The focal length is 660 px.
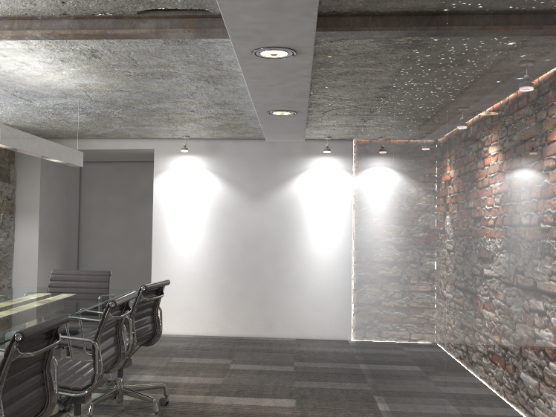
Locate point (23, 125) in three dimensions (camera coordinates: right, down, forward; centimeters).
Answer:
(-249, -82, 631)

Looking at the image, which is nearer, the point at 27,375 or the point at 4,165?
the point at 27,375

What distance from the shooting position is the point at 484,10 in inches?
86.0

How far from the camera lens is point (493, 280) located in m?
2.05

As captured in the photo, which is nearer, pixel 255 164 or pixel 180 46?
pixel 180 46

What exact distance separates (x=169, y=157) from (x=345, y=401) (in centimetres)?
361

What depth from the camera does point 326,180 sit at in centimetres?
715

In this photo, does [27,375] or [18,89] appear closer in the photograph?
[27,375]

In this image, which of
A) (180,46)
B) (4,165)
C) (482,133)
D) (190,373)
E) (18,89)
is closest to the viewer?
(482,133)

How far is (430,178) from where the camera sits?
3.03m

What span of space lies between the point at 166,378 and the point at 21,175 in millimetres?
3389

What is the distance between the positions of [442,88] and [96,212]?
6595mm

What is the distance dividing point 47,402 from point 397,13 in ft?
7.25

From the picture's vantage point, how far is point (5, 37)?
2990mm

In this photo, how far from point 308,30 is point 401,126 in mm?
1302

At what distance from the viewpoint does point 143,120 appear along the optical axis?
5984 millimetres

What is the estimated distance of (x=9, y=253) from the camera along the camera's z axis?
23.3 feet

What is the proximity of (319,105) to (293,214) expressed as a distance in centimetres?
217

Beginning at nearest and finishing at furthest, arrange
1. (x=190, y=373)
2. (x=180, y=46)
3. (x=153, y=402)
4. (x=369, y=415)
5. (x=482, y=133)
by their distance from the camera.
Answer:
(x=482, y=133)
(x=180, y=46)
(x=153, y=402)
(x=369, y=415)
(x=190, y=373)

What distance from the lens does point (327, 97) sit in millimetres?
4821

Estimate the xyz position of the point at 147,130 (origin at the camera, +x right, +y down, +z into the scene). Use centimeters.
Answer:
(-132, -79, 661)

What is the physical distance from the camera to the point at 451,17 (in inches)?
104

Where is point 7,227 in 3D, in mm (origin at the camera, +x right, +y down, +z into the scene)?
(-2957, 204, 7055)
